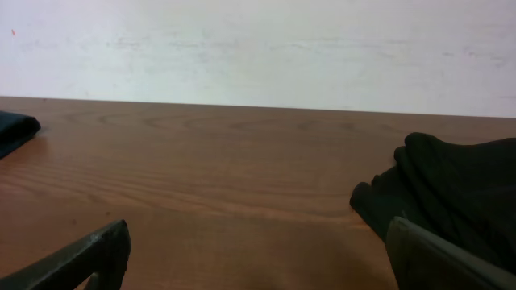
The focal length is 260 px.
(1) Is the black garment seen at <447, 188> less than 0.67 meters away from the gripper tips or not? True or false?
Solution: true
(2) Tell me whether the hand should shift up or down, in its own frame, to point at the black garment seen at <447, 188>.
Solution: down
